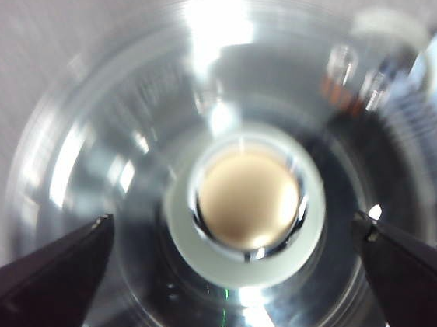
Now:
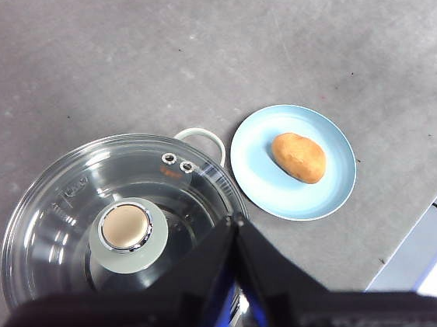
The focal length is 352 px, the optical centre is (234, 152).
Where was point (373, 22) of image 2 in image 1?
out of view
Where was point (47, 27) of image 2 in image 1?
out of view
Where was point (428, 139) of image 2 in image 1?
out of view
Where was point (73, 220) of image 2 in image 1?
[147, 140]
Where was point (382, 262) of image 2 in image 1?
out of view
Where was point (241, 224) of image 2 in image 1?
on the gripper
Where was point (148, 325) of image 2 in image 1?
on the gripper
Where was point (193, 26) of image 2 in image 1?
out of view
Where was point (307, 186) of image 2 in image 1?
out of view
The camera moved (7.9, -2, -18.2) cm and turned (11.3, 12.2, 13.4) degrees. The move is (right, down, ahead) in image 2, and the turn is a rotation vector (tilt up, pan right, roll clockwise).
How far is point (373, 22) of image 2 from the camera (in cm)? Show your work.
In image 1: out of view, so can't triangulate
Depth by eye ≈ 73.3 cm
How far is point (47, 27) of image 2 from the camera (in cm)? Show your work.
In image 1: out of view, so can't triangulate
Depth by eye ≈ 62.6 cm
